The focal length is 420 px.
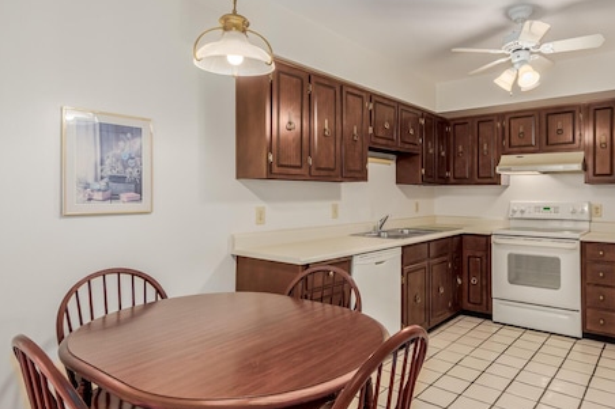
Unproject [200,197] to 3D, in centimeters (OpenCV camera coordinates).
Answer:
(-64, -4, 264)

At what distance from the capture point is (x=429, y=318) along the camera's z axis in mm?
3559

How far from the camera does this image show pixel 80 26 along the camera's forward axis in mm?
2175

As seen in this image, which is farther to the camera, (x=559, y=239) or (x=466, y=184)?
(x=466, y=184)

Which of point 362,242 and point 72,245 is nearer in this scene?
point 72,245

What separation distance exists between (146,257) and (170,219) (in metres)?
0.25

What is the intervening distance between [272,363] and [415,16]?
2.46 m

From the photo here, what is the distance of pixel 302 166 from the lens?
9.29 ft

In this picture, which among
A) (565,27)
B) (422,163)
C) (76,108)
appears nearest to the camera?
(76,108)

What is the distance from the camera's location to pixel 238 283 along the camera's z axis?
283 centimetres

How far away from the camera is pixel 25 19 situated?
6.64ft

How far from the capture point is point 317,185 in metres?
3.36

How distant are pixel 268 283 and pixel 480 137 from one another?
2845 mm

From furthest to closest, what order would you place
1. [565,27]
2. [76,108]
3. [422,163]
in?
[422,163] > [565,27] > [76,108]

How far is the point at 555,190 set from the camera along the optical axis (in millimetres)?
3901

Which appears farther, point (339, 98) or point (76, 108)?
point (339, 98)

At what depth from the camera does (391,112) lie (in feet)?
11.8

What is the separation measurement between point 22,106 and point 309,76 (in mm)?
1591

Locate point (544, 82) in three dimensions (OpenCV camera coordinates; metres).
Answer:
(2.18, -1.13, 3.56)

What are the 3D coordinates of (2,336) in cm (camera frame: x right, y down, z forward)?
(-131, 57, 199)

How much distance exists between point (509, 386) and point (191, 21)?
3008 mm

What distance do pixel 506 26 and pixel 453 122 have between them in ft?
5.49

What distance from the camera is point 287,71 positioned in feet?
8.93
